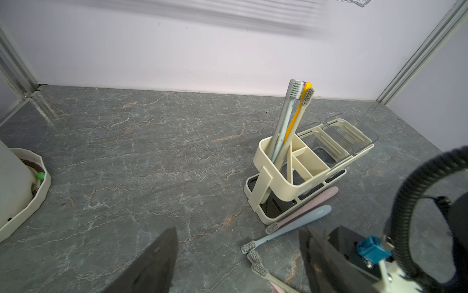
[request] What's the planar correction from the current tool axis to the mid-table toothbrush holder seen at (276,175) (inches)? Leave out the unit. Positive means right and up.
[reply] [2.0, -1.5]
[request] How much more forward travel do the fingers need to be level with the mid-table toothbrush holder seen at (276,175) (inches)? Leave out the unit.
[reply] 4.2
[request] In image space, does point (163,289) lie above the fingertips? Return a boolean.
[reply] false
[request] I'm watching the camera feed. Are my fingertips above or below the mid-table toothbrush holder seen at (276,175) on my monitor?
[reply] below
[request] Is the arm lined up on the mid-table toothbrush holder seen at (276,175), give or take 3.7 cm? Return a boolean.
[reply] false
